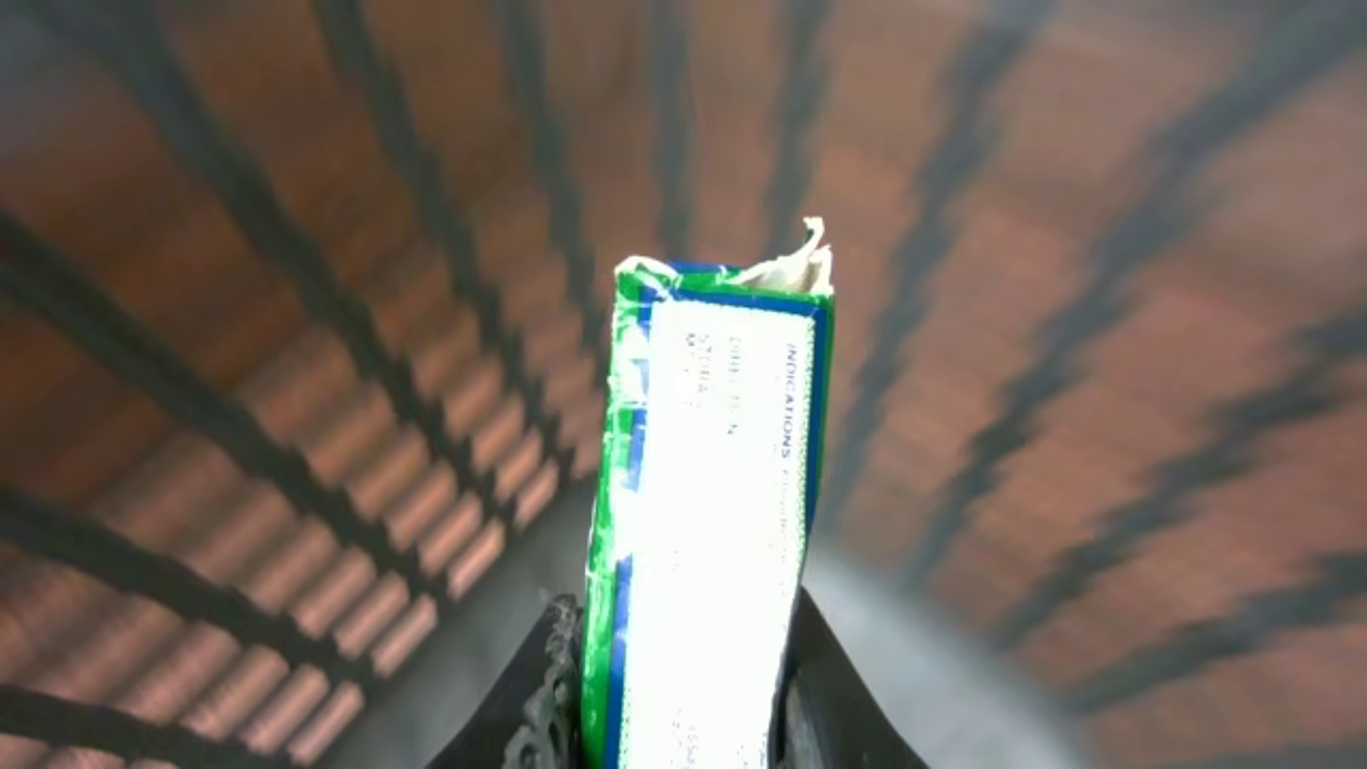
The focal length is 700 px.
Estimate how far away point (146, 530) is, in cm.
15.4
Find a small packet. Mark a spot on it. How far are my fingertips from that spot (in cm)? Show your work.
Where the fingertips would meet: pixel (680, 630), depth ≈ 9.5 cm
Small packet: pixel (723, 330), depth ≈ 7.4 cm
Forward = object depth - fingertip depth = 7.4 - 9.5 = -2.1 cm
Right of the fingertips ≈ 0.5 cm
Down from the fingertips ≈ -4.0 cm
Distance = √(forward² + right² + down²) = √((-2.1)² + 0.5² + (-4.0)²) = 4.5 cm
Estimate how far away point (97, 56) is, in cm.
11.0
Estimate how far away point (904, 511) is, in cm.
22.4
